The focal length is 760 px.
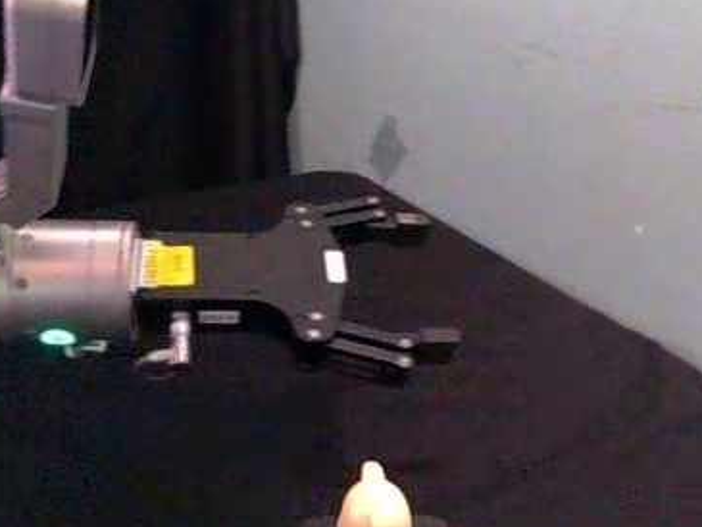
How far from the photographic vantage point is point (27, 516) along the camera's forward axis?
0.380 m

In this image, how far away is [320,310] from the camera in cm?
34.2

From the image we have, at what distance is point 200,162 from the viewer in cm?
99.7

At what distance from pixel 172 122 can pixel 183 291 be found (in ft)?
2.182

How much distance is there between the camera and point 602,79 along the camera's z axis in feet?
1.822

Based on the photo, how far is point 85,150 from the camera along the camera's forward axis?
92.5cm

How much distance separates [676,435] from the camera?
45.5 cm

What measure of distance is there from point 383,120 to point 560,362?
38.3 cm

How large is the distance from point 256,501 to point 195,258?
5.50 inches

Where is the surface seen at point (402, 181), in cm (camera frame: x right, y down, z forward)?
(5.5, -8.6, 81.2)

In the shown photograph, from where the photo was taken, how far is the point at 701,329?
0.524m

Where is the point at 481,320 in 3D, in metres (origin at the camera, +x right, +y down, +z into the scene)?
(0.100, 0.044, 0.581)

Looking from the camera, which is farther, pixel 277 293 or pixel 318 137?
pixel 318 137

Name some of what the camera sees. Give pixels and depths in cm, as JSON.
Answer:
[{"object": "handle", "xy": [376, 516], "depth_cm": 14.5}]

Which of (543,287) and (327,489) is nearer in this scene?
(327,489)

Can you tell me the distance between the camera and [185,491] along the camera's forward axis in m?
0.405

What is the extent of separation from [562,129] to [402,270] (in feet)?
0.569

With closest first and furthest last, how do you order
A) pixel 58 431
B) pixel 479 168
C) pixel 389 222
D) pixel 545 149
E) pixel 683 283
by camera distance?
pixel 389 222 → pixel 58 431 → pixel 683 283 → pixel 545 149 → pixel 479 168
